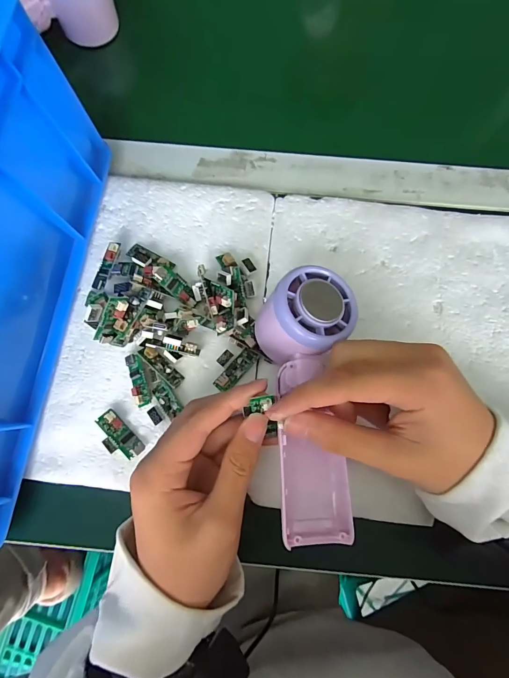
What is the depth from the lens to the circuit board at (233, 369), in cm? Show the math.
Edge pixels: (252, 350), (217, 389)
True size across the view ~ 4.0 cm
Size in pixels = sqrt((252 - 217)**2 + (389 - 350)**2) = 52 px
Focal length ~ 360 px
Distance = focal length * true size / size in pixels = 360 * 4.0 / 52 = 27.7 cm
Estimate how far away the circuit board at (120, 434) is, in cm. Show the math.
Edge pixels: (99, 416), (135, 457)
True size across the view ~ 4.0 cm
Size in pixels = sqrt((135 - 99)**2 + (457 - 416)**2) = 55 px
Distance = focal length * true size / size in pixels = 360 * 4.0 / 55 = 26.2 cm
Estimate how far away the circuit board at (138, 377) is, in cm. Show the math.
Edge pixels: (133, 353), (144, 407)
True size across the view ~ 4.1 cm
Size in pixels = sqrt((144 - 133)**2 + (407 - 353)**2) = 55 px
Distance = focal length * true size / size in pixels = 360 * 4.1 / 55 = 26.8 cm
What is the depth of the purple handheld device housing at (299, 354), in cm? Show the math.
Edge pixels: (305, 265), (305, 545)
True size across the view ~ 18.0 cm
Size in pixels = 545 - 265 = 280 px
Distance = focal length * true size / size in pixels = 360 * 18.0 / 280 = 23.1 cm
